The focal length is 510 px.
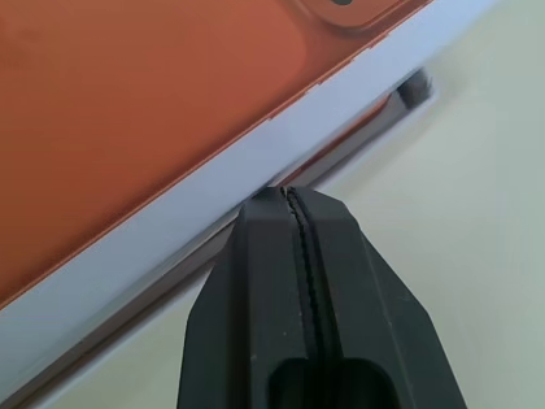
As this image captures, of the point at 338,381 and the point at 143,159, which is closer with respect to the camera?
the point at 338,381

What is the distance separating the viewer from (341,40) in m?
0.110

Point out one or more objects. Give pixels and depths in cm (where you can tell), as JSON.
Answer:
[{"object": "white box", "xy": [419, 87], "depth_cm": 13.5}, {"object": "phone", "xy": [366, 120]}]

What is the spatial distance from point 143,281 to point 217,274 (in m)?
0.024

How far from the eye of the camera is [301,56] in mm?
106

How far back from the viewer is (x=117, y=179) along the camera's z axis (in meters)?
0.090

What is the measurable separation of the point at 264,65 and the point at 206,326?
0.058m

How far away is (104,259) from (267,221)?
0.030m

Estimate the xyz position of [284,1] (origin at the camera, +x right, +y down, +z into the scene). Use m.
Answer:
(0.003, -0.044, 0.109)

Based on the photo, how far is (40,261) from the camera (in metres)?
0.084

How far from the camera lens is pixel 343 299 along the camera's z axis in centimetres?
6.6

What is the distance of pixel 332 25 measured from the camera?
11.0 centimetres

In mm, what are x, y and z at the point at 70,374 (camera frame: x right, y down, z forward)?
(-37, 31, 94)

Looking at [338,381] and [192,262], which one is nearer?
[338,381]

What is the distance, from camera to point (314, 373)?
62 millimetres

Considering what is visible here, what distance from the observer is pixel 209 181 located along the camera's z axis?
0.308ft

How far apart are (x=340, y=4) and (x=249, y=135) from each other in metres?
0.039
